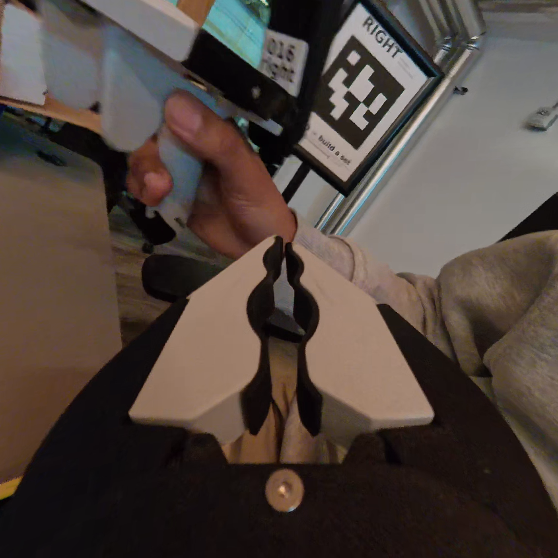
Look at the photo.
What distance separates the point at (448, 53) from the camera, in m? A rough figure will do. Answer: 2.58 m.
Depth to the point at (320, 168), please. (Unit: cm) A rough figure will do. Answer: 70 cm.
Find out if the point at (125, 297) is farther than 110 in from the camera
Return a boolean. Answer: False
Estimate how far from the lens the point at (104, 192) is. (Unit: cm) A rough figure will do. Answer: 43 cm.
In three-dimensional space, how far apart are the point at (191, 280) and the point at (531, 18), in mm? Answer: 3484 mm.
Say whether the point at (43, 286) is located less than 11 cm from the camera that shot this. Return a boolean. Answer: False
